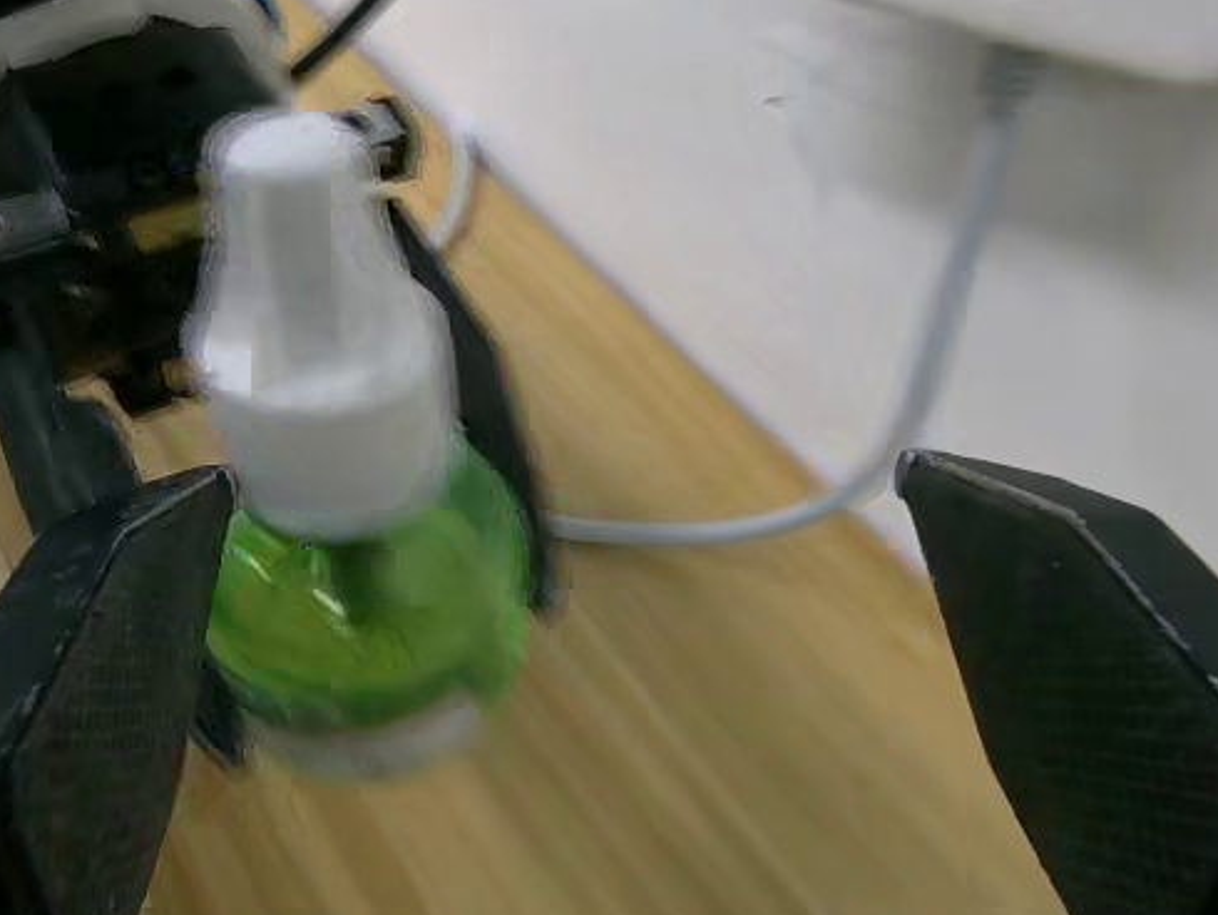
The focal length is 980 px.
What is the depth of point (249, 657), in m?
0.116
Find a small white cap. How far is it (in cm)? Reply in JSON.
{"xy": [321, 346], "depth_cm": 9.8}
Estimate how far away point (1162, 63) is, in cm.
17.0
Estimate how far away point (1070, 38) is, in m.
0.180
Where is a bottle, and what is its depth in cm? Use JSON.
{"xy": [371, 600], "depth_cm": 11.5}
